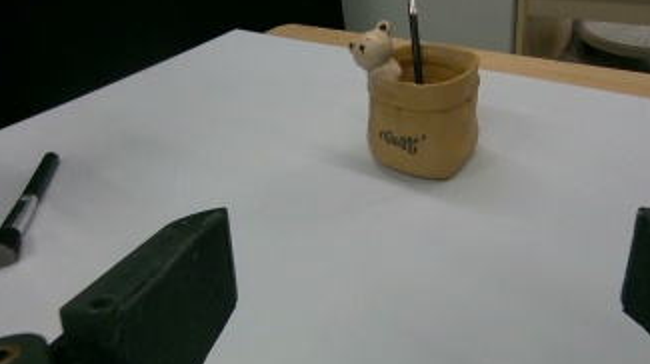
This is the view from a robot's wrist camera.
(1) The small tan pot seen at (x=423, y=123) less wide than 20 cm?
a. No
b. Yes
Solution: b. Yes
